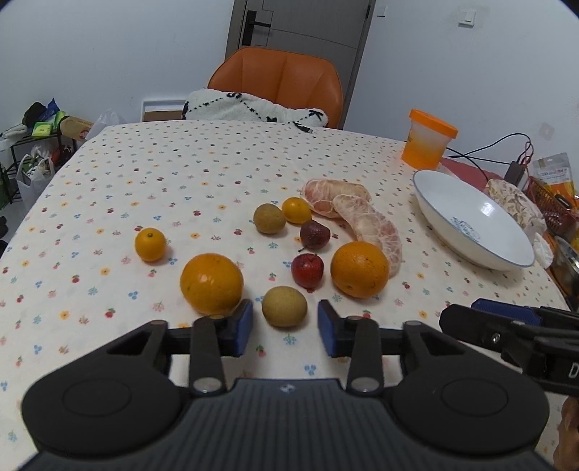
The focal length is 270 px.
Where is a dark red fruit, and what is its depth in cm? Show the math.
Location: (315, 236)
Edge pixels: (300, 231), (329, 241)
Apparent span = sqrt((329 - 300)^2 + (241 - 231)^2) = 31 px
Real span ≈ 2.5 cm
Depth = focal length * real span / apparent span = 270 * 2.5 / 31 = 21.8 cm
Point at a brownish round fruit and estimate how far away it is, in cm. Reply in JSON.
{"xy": [284, 306], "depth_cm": 15.5}
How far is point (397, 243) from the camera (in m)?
0.22
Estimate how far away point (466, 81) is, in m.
0.80
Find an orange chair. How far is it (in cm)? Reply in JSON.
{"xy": [279, 82], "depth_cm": 84.6}
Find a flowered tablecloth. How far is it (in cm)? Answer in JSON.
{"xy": [145, 174], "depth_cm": 27.5}
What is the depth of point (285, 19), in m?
1.20
